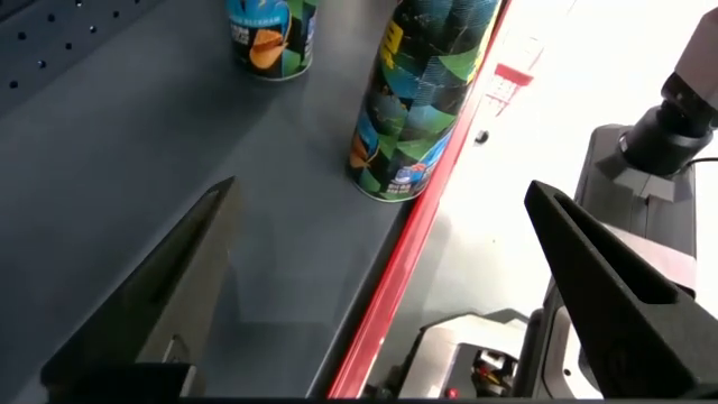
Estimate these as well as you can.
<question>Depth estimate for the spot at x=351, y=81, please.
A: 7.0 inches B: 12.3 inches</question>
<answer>B</answer>
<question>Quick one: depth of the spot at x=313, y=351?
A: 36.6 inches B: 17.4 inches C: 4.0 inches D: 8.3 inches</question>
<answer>D</answer>
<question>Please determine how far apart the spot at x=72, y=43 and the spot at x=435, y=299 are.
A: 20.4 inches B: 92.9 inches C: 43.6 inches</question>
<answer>C</answer>
